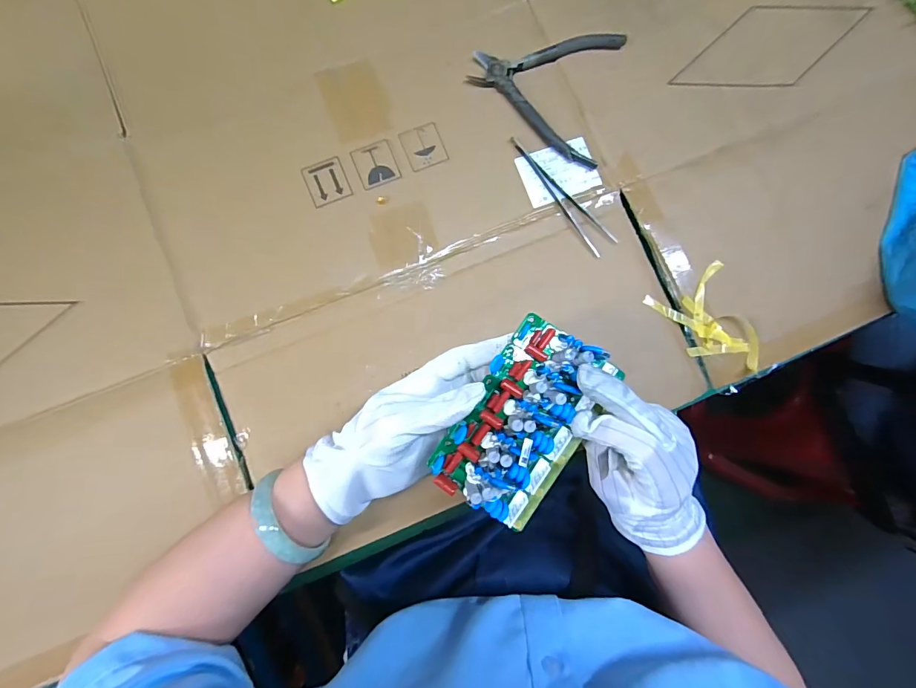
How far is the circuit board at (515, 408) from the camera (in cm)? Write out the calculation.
Edges: (578, 338), (468, 504)
Real size across the line of sight ≈ 13.1 cm
Size in pixels = √((578 − 468)² + (504 − 338)²) = 199 px
Focal length ≈ 410 px
Depth = focal length × real size / size in pixels = 410 × 13.1 / 199 = 27.0 cm
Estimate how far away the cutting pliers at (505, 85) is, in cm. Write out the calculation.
Edges: (474, 52), (597, 167)
Real size across the line of sight ≈ 15.7 cm
Size in pixels = √((597 − 474)² + (167 − 52)²) = 168 px
Depth = focal length × real size / size in pixels = 410 × 15.7 / 168 = 38.3 cm
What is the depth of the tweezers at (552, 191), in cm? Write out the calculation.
Edges: (510, 138), (615, 243)
Real size across the line of sight ≈ 13.7 cm
Size in pixels = √((615 − 510)² + (243 − 138)²) = 148 px
Depth = focal length × real size / size in pixels = 410 × 13.7 / 148 = 38.0 cm
